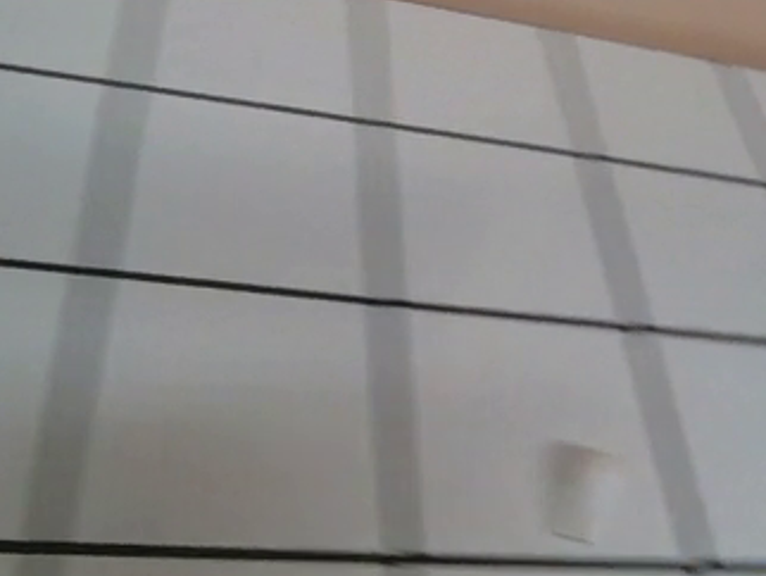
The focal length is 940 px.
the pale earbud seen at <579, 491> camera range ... 12.3 inches
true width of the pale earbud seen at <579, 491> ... 1.0 inches
